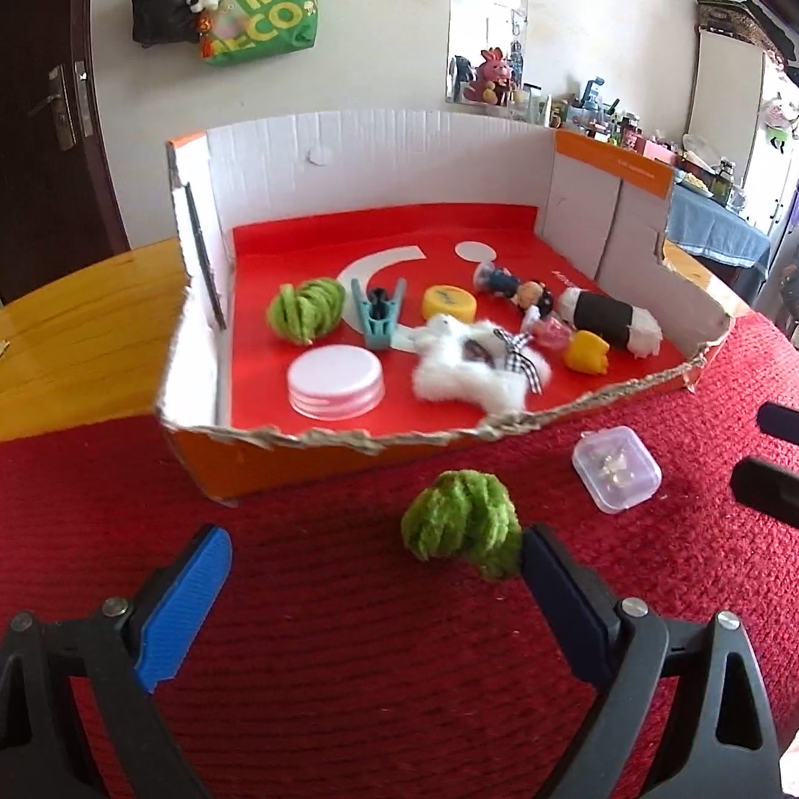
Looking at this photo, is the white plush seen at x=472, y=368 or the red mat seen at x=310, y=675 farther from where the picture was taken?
white plush
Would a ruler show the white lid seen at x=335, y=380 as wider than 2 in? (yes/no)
No.
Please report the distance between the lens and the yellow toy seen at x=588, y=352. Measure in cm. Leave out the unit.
14.6
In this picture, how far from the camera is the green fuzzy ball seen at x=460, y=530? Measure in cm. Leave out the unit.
9.6
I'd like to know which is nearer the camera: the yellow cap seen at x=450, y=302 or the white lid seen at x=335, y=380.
white lid
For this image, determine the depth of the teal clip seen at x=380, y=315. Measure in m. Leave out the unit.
0.177
